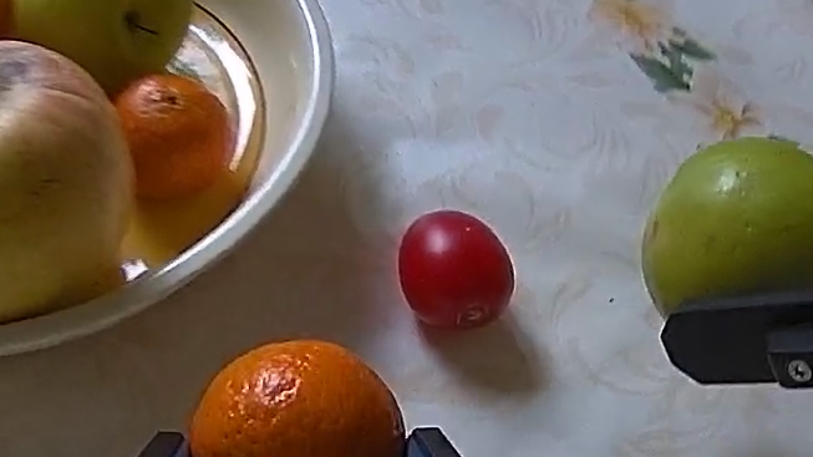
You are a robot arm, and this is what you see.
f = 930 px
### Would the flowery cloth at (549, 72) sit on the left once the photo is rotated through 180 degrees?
yes

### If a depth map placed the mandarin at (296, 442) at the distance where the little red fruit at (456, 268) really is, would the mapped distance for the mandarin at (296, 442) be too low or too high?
too high

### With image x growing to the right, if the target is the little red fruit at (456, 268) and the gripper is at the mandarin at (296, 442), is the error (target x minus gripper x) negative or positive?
positive

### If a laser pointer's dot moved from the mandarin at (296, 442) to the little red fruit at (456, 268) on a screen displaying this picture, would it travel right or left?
right

